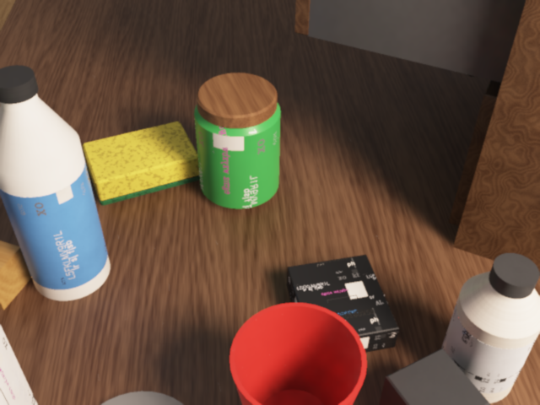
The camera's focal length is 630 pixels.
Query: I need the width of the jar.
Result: Roughly 7.9 centimeters
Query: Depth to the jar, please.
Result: Roughly 57.9 centimeters
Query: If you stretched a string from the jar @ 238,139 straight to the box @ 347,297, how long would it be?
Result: Roughly 17.3 centimeters
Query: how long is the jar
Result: Roughly 13.3 centimeters
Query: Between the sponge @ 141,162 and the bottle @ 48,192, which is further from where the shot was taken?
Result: The sponge
